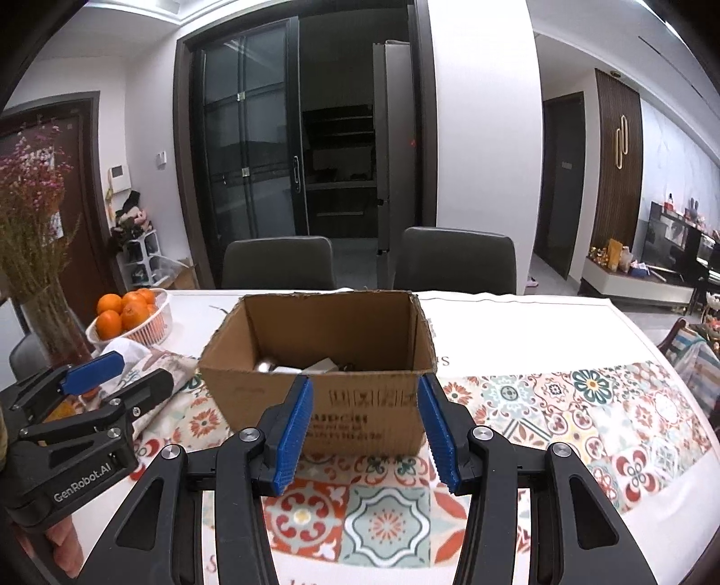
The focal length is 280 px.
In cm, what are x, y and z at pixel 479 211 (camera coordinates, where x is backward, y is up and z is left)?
(-130.1, 51.7, -60.1)

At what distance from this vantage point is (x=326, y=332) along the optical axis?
1.234 feet

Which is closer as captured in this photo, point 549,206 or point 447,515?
point 447,515

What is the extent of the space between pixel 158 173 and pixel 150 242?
19.24 inches

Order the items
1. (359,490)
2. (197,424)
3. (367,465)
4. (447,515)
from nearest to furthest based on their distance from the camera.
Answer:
(447,515), (359,490), (367,465), (197,424)

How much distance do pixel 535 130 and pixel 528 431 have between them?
1479 mm

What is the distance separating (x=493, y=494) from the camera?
0.169ft

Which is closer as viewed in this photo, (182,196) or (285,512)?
(285,512)

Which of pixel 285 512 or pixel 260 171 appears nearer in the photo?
pixel 285 512

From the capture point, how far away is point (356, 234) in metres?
3.35

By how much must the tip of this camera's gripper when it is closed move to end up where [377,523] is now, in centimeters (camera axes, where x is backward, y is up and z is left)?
(-9.8, -18.7, -1.3)

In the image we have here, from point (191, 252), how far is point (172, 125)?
89.4 centimetres

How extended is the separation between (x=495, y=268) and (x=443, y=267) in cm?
16.1

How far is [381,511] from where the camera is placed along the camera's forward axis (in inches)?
9.45

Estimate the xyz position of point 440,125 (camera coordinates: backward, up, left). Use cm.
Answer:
(-109.9, 89.7, -37.1)

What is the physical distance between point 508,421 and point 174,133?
206.6 cm

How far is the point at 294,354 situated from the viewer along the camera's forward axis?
0.40 m

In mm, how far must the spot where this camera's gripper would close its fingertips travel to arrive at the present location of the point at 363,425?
153

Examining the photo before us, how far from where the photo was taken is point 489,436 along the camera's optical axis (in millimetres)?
73

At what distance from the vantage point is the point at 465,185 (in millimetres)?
1242

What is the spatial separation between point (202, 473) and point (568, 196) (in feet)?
11.42

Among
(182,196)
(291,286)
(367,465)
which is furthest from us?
(182,196)

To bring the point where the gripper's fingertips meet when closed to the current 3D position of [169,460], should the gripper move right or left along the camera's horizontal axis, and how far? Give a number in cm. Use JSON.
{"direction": "left", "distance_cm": 5.9}

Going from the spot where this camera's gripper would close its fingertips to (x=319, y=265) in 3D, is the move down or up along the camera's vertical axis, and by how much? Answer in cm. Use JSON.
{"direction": "up", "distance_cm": 15.7}

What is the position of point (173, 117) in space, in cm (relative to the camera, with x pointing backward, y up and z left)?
(-111.3, 121.5, 120.7)

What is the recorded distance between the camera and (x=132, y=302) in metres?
0.44

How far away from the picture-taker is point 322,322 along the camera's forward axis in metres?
0.37
